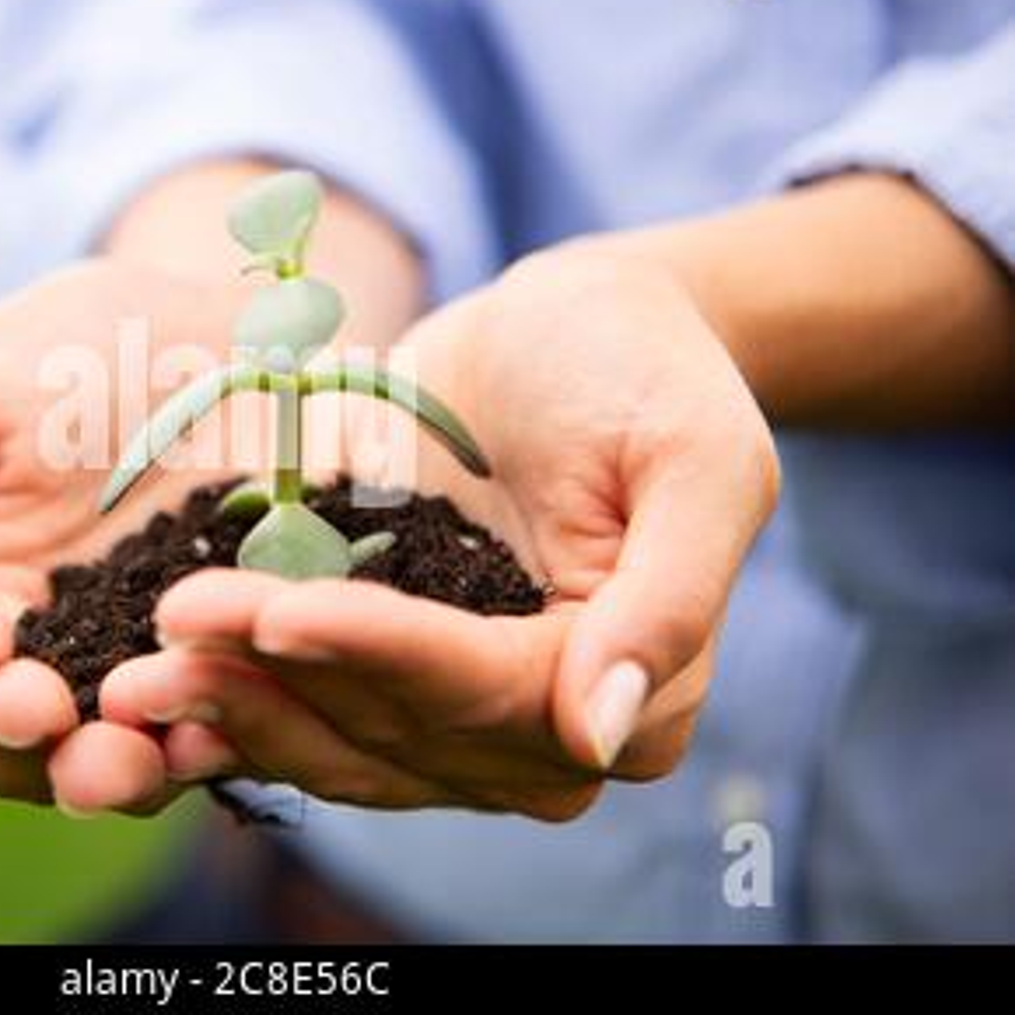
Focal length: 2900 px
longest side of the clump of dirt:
4.1 in
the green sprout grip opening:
3.3 in
